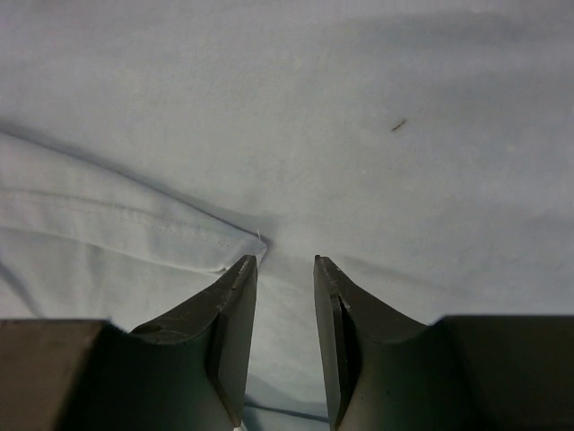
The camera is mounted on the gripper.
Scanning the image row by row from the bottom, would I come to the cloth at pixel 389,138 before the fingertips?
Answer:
No
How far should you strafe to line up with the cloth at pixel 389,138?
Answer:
Right by 52 millimeters
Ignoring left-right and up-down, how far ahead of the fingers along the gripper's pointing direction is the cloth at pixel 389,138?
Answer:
60 millimeters
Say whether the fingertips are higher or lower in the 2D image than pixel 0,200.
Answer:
Lower
